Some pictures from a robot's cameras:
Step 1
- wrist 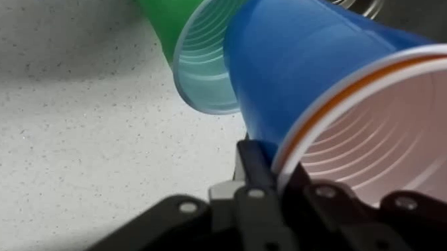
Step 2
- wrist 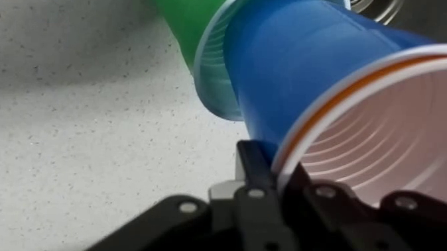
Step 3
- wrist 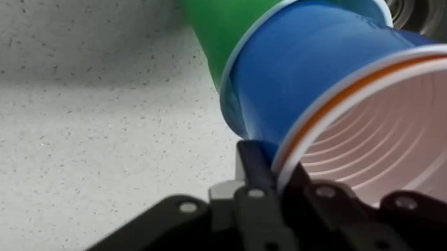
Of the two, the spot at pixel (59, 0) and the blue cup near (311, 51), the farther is the spot at pixel (59, 0).
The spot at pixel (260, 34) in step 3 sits 20cm from the camera.
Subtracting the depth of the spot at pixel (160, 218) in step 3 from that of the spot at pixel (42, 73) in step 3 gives 20cm.
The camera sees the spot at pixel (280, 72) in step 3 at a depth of 17cm.
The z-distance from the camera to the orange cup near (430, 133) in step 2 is 21cm.
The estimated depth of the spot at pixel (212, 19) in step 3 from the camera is 24cm.
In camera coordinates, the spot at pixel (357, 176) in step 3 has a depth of 22cm.
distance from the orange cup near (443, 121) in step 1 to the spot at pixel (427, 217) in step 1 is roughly 9cm
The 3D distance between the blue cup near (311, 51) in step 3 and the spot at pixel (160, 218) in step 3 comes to 8cm.
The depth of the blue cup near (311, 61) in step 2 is 17cm.
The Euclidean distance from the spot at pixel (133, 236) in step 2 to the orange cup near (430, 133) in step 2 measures 15cm.
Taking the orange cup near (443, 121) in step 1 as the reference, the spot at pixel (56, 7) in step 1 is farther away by 13cm.
